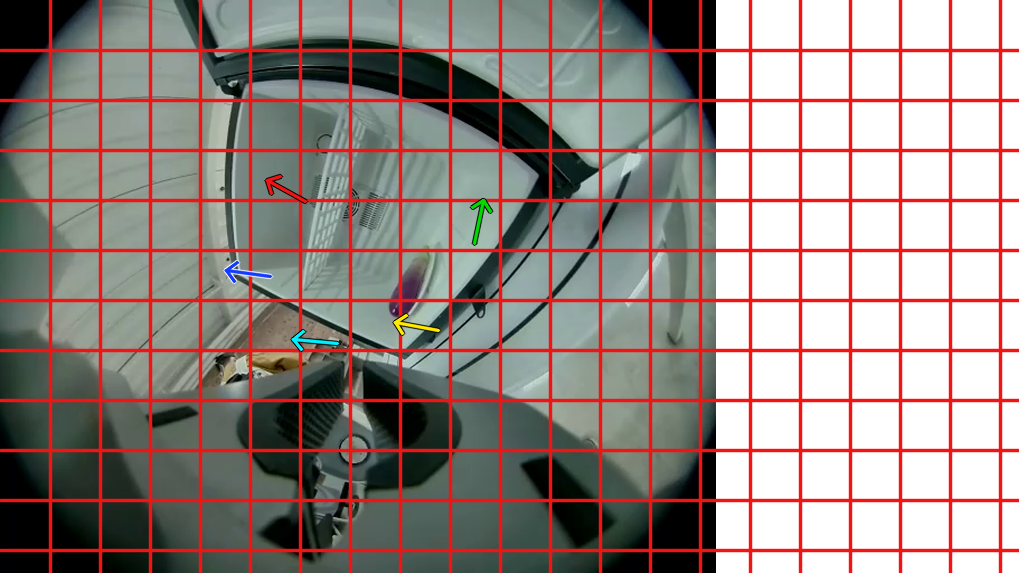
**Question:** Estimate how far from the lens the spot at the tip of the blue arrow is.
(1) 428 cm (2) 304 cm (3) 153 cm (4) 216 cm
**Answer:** 4

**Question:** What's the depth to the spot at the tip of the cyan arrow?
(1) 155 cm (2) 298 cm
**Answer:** 2

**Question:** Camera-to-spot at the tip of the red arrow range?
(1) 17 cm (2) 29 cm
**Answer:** 2

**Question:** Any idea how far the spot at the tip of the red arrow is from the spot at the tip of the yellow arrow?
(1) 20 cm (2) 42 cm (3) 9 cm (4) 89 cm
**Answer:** 2

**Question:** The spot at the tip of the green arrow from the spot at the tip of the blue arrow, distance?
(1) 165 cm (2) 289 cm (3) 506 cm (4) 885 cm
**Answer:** 2

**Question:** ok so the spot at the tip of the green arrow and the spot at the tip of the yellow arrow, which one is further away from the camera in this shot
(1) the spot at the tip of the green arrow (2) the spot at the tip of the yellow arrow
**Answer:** 2

